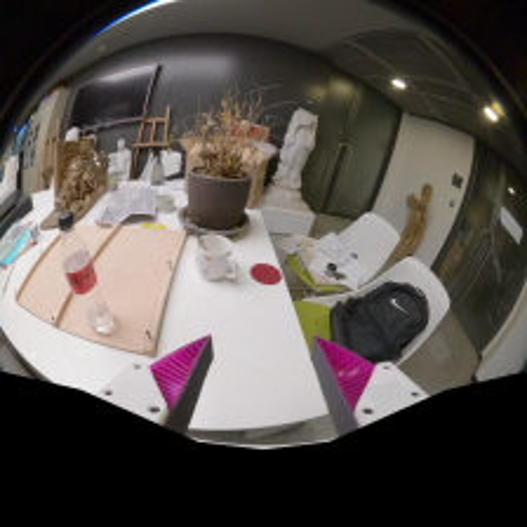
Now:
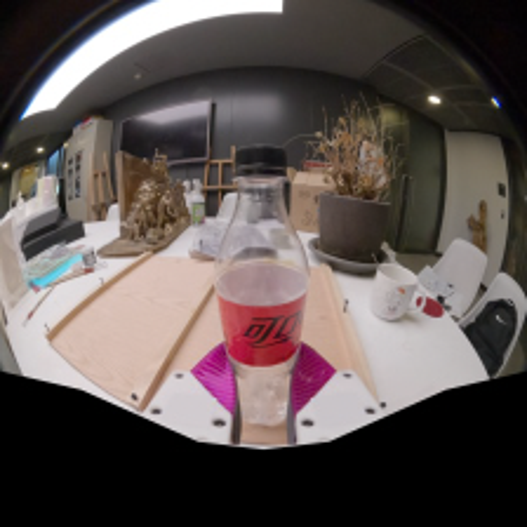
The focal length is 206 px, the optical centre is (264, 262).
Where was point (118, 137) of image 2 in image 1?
[71, 103]
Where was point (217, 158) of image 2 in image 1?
[153, 117]
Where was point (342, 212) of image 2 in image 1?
[197, 188]
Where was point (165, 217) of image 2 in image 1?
[87, 189]
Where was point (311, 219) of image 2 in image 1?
hidden
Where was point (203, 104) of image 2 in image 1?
[150, 68]
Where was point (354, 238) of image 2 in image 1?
[207, 209]
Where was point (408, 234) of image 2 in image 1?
[337, 198]
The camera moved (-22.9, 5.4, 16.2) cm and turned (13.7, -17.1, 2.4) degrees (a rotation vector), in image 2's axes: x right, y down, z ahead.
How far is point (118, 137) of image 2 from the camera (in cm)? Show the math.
Match in image 1: (71, 103)
Lens distortion: too large to triangulate
Depth by eye ≈ 209.9 cm
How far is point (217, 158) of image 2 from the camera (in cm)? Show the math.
Match in image 1: (153, 117)
Lens distortion: too large to triangulate
Depth by eye ≈ 231.8 cm
